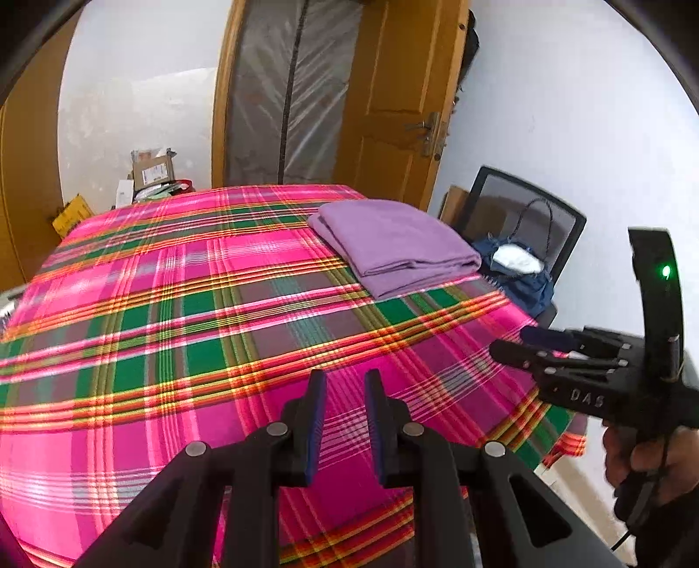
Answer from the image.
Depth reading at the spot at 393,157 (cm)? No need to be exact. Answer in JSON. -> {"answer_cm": 104}
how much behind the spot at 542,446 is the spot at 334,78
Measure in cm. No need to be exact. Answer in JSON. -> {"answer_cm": 111}
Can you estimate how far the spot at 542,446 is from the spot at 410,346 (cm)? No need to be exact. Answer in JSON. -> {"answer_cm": 17}
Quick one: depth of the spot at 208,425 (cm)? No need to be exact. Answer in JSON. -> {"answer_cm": 16}
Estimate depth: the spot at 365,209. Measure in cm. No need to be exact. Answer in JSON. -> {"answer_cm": 39}
